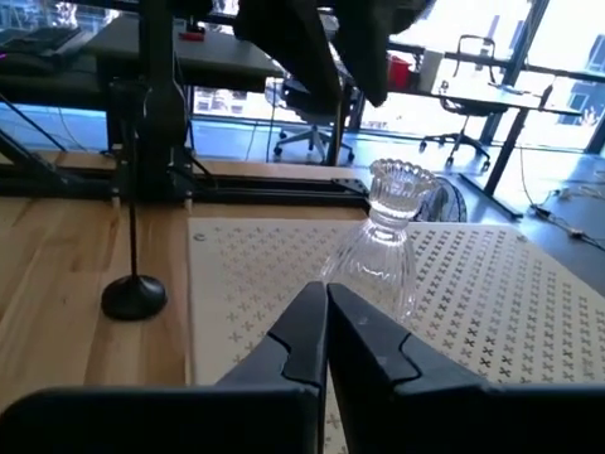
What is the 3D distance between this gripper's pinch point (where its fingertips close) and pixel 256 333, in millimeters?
132

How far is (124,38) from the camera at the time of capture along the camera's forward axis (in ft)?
3.197

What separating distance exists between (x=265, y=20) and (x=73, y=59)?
41.16 inches

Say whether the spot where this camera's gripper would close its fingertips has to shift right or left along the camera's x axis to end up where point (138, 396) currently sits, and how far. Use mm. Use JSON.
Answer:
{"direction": "left", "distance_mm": 22}

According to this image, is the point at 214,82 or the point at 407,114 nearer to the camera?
the point at 214,82

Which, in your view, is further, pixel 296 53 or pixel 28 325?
pixel 28 325

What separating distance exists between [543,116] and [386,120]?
1.946 metres

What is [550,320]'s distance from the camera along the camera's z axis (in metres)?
0.288

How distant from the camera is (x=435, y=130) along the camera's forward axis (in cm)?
408.2

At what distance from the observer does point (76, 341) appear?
0.390m

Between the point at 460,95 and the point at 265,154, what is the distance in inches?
59.07

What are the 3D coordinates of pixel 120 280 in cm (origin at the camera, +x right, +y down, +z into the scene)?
(-20.6, 6.1, 45.1)

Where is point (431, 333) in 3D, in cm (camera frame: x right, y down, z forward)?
(8.1, 6.7, 25.7)

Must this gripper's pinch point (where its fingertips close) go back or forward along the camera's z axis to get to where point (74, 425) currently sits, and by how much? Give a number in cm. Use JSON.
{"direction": "back", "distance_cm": 7.6}

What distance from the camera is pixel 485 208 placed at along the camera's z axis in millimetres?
3093

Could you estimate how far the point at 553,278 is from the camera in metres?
0.337

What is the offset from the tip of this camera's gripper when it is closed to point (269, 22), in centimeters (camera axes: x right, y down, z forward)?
(-2.6, -12.8, 10.6)

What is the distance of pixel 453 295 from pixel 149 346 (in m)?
0.293

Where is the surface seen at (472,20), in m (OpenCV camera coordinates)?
(1.532, -1.865, 3.680)

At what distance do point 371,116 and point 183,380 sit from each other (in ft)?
12.448

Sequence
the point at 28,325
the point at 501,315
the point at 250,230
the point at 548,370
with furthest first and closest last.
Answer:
1. the point at 28,325
2. the point at 250,230
3. the point at 501,315
4. the point at 548,370

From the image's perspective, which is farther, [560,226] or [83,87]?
[560,226]

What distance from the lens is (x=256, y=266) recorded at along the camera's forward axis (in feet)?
0.928

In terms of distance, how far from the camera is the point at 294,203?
28.38 inches

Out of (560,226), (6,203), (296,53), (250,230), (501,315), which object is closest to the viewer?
(296,53)

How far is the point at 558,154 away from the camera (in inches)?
181.21

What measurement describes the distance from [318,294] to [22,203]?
0.634m
